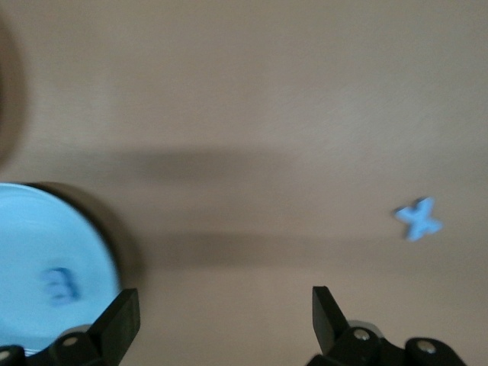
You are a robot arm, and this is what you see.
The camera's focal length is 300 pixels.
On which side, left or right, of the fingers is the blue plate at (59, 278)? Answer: Left
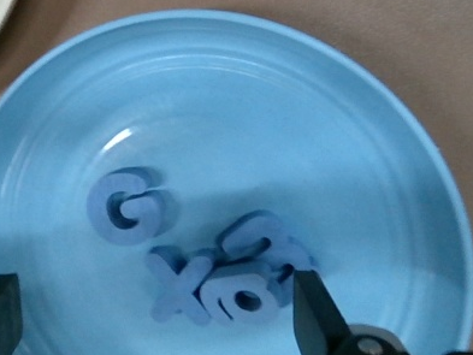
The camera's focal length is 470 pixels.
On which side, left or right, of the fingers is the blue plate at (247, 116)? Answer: Right
